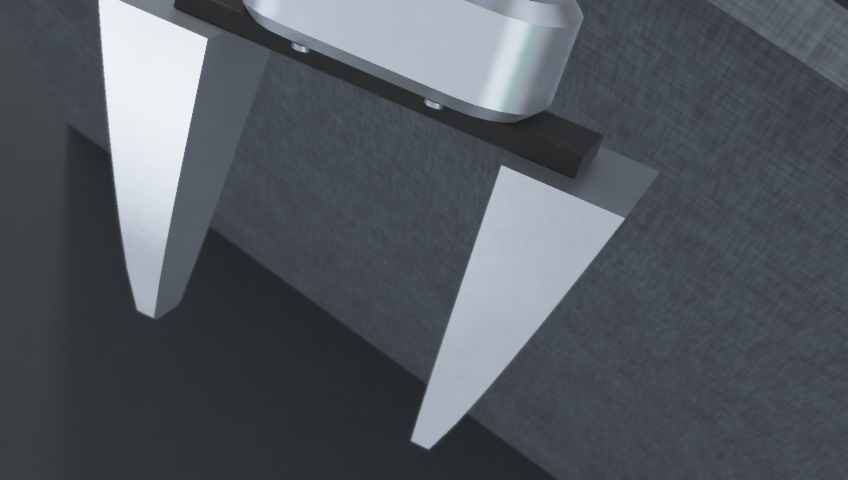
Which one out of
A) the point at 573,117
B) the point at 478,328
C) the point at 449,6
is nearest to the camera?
the point at 449,6

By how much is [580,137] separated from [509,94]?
25 millimetres

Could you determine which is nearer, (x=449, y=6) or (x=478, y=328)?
(x=449, y=6)

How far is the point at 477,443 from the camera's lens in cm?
118.0

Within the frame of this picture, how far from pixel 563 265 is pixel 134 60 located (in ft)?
0.37

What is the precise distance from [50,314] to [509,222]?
37.00 inches

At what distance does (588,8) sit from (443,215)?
30.4 cm

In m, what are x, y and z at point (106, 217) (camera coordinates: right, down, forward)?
(-0.266, -0.019, 1.232)

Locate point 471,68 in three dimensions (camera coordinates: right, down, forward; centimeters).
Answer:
(1.0, -3.7, 32.1)

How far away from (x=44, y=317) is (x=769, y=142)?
2.875 ft

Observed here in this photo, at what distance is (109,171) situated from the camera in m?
1.24

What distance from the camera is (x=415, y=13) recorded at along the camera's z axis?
0.32 metres

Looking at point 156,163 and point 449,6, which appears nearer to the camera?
point 449,6

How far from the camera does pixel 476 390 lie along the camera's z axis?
1.153 feet

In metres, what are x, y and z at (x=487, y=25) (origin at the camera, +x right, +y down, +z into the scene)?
(0.014, -0.046, 0.317)

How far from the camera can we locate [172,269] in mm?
380

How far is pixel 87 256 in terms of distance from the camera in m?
1.22

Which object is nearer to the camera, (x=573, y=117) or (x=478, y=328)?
(x=478, y=328)

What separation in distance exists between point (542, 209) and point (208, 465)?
892 mm

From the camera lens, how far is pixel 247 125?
84.7 cm

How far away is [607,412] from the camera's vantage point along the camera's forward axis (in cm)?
86.9

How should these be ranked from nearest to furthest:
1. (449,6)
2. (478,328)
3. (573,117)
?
1. (449,6)
2. (478,328)
3. (573,117)

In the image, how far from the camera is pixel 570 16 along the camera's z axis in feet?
1.07
